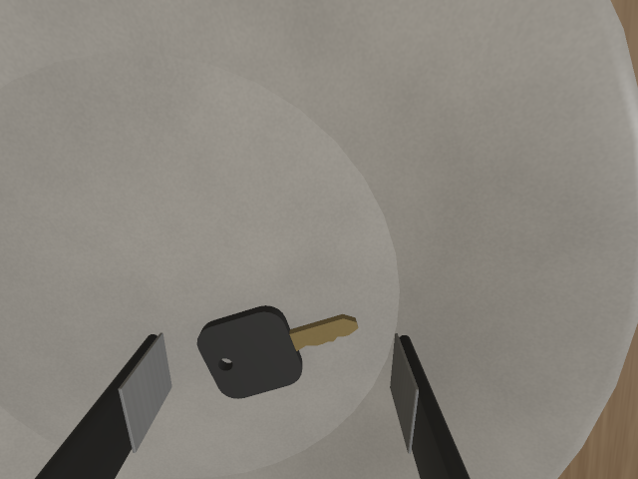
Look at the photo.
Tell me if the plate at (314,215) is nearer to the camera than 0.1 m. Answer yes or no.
yes
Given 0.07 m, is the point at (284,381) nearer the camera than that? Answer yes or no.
no
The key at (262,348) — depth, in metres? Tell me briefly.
Along the camera's viewing axis, the key at (262,348) is 0.091 m out.
